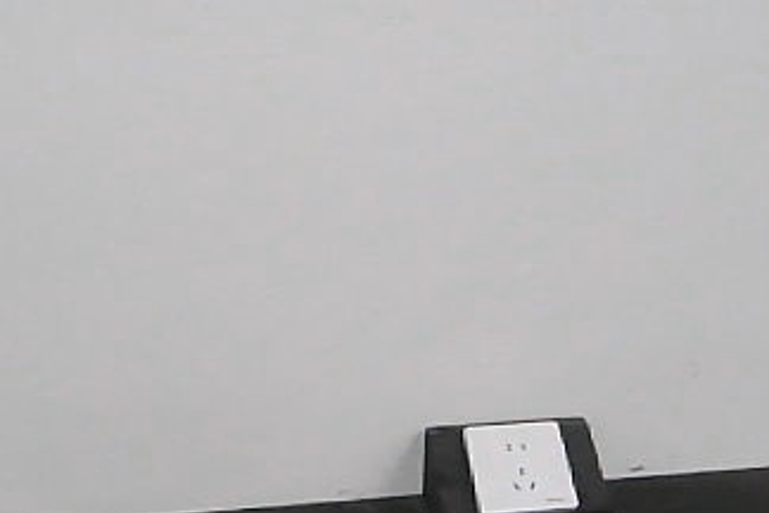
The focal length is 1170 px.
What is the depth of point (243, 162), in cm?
90.6
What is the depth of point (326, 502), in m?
1.038
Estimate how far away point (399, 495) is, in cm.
105.2
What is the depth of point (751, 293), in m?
1.025
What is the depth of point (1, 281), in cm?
91.5
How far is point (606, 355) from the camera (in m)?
1.023
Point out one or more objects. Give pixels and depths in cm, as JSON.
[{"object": "black socket mounting box", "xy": [509, 480], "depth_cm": 98.4}]
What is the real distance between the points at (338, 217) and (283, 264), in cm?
5.9
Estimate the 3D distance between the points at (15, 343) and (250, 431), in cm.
20.6
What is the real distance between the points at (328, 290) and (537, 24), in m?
0.265
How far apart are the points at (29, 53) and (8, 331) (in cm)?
21.7
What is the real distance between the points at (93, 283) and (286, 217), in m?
0.161
